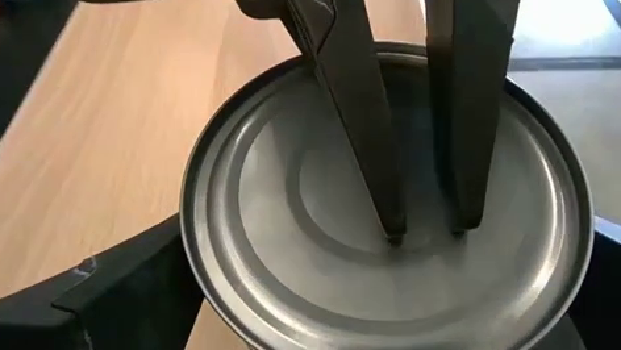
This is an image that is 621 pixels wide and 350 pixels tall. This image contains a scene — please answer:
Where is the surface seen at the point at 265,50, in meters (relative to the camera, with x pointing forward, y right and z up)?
(0.233, -0.024, 0.068)

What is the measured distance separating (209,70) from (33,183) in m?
0.095

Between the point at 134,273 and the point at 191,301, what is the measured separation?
23 millimetres

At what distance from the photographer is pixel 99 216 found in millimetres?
184

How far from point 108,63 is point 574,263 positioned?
0.239 m

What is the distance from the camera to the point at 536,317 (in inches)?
3.06

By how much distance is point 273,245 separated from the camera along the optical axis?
91 mm

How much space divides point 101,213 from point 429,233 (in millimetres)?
147

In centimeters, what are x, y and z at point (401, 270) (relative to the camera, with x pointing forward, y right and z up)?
(8.6, 1.8, -1.9)

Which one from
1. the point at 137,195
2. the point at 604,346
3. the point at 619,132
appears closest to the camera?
the point at 604,346

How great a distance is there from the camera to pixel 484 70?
0.080 meters

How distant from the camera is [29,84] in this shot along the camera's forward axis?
451mm

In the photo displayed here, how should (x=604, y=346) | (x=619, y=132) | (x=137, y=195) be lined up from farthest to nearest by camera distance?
(x=619, y=132), (x=137, y=195), (x=604, y=346)

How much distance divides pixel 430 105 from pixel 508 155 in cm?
2.1

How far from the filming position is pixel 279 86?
106 mm

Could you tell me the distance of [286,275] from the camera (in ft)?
0.288

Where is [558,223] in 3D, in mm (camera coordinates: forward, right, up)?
(85, 51, -10)

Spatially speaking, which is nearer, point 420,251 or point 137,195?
point 420,251

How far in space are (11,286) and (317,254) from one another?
0.462 ft

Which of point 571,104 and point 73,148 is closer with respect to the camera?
point 73,148

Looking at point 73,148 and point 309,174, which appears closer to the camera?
point 309,174

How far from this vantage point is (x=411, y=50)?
10.4 cm

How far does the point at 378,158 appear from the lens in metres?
0.086
